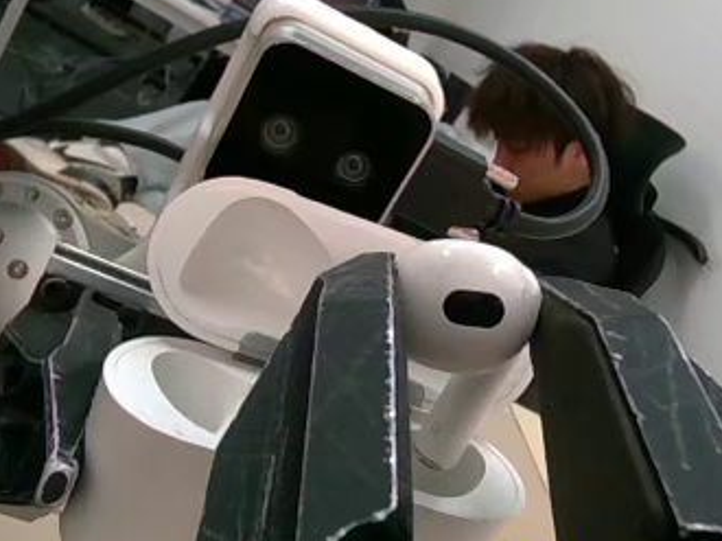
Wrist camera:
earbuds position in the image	x=460, y=323
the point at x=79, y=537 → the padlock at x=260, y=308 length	not found
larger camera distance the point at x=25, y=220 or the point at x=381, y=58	the point at x=25, y=220
